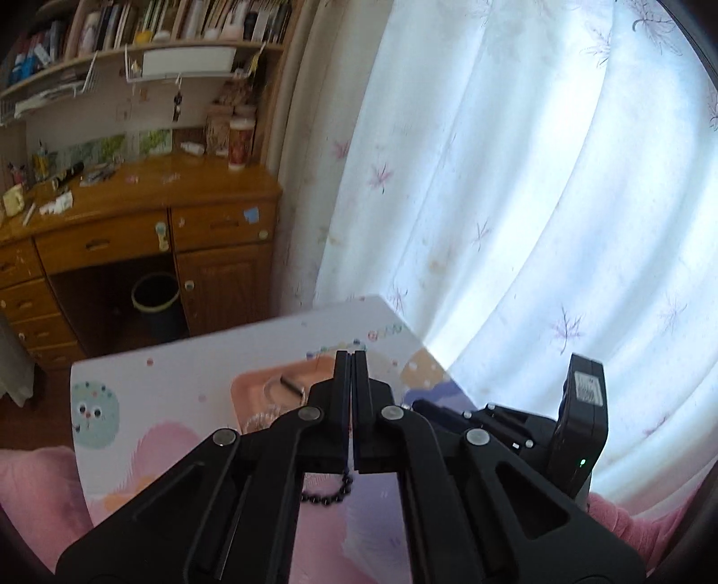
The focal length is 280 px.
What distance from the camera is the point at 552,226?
283 millimetres

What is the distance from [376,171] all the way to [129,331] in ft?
4.329

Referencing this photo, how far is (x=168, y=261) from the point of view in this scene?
1.036 m

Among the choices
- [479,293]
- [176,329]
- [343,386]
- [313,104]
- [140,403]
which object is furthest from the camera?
[176,329]

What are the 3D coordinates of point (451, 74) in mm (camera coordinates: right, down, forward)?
(172, -358, 356)

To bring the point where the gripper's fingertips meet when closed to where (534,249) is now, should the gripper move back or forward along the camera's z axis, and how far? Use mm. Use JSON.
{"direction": "forward", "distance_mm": 186}

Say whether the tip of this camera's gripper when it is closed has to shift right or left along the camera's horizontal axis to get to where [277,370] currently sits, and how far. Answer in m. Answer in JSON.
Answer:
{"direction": "left", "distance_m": 0.110}

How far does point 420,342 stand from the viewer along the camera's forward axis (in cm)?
55.8

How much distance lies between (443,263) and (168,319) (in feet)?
3.437

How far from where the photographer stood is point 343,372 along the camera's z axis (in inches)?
3.98

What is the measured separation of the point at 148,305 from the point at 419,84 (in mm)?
1221

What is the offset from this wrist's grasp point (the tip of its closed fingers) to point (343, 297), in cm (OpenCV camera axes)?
(-2.1, 0.4, 55.5)

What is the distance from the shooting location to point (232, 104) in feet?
2.855

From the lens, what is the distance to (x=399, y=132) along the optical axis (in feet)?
1.527

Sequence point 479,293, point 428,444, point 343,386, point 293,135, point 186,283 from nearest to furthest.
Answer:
point 428,444, point 343,386, point 479,293, point 293,135, point 186,283

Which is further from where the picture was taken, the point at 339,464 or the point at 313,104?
the point at 313,104

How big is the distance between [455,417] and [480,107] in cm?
42.2

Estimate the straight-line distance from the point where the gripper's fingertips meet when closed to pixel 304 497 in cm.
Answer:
28.8

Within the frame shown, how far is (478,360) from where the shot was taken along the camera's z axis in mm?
436

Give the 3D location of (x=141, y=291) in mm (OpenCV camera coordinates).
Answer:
(-921, 43, 951)

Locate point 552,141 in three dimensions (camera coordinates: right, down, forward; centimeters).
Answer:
(28.3, -19.7, 27.5)

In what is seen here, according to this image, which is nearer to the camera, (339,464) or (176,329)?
(339,464)

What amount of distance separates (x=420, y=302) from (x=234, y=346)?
357 millimetres

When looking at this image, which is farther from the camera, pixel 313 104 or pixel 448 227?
pixel 313 104

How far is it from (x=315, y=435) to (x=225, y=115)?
1176 millimetres

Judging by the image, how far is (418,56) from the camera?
35.8 cm

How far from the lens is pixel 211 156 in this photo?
3.085 feet
